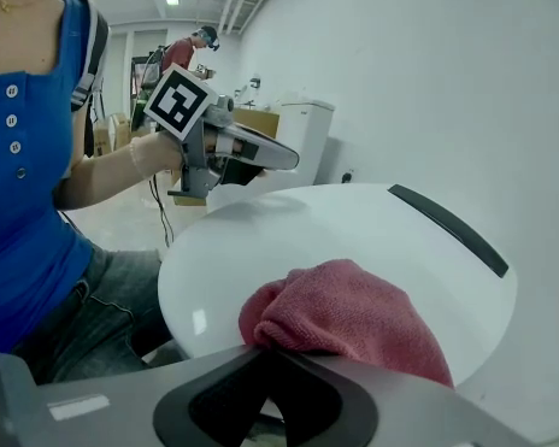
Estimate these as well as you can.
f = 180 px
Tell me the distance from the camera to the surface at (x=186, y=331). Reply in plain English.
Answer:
The surface at (x=186, y=331) appears at a camera distance of 10.2 cm.
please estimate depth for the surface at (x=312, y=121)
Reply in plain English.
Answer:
The surface at (x=312, y=121) has a depth from the camera of 76.8 cm.
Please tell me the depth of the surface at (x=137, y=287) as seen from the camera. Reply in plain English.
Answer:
Relative to the camera, the surface at (x=137, y=287) sits at a depth of 25.6 cm.
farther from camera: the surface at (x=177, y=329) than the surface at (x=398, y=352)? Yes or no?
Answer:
Yes
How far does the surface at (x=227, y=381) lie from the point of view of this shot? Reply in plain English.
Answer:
By my estimate, the surface at (x=227, y=381) is 5.4 cm from the camera.
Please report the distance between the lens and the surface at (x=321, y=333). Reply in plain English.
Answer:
From where the picture was taken, the surface at (x=321, y=333) is about 8.5 cm away.
